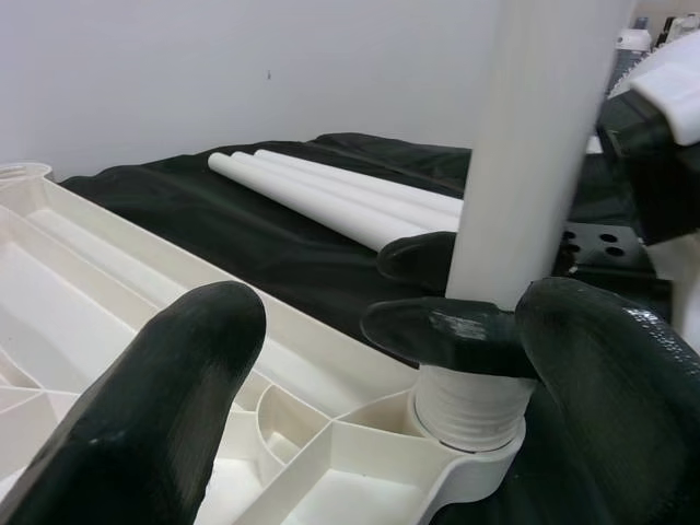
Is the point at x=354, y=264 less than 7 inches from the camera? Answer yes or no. No.
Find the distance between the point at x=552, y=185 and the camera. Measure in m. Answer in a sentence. The depth of the point at x=552, y=185 is 0.140 metres.
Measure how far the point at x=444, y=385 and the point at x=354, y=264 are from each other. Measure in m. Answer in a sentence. The 3D distance between the point at x=444, y=385 and the point at x=354, y=264 comes to 0.202 metres.
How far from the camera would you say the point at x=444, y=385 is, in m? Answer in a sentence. The estimated depth of the point at x=444, y=385 from the camera is 0.176 metres.
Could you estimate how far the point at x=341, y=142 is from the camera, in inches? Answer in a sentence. The camera is separated from the point at x=341, y=142 by 29.6 inches.
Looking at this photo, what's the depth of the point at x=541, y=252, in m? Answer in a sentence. The camera is separated from the point at x=541, y=252 by 0.150 metres.
